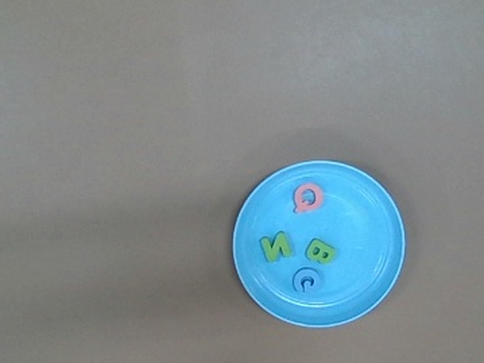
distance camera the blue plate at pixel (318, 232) That's 24.4 in.
